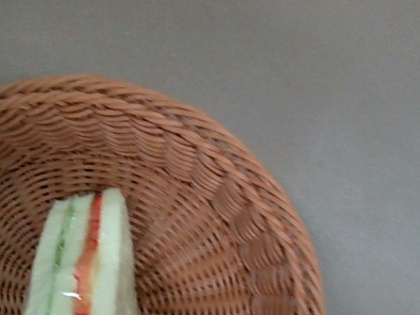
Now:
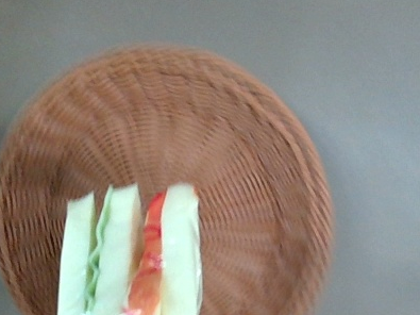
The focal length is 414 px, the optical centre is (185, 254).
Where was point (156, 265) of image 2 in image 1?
moved
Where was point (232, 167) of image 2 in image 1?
[201, 252]
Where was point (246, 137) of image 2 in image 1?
[226, 219]
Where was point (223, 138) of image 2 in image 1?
[197, 214]
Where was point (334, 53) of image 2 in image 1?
[350, 138]
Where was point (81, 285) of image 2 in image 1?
moved
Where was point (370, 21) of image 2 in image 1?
[399, 110]
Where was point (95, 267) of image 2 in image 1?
moved
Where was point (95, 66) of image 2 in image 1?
[39, 89]
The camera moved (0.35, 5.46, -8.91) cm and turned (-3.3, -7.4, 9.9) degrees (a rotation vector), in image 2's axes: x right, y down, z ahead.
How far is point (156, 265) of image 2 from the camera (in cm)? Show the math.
In image 1: it moved, so can't triangulate
Depth ~ 14.0 cm
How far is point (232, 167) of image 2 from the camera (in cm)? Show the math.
In image 1: (201, 252)
Lens distortion: small
Without the rotation = (201, 252) rotated by (3.3, 7.4, -9.9) degrees = (252, 221)
Shift in y = 221 - 167 = 54 px
Pixels from centre = 221 - 254 = -33 px
Depth = (focal length * move down - pixels from centre * move ahead) / shift = (414 * 5.46 - (-33) * (-8.91)) / 54 = (2260.44 - 294.03) / 54 = 1966.41 / 54 = 36.4 cm
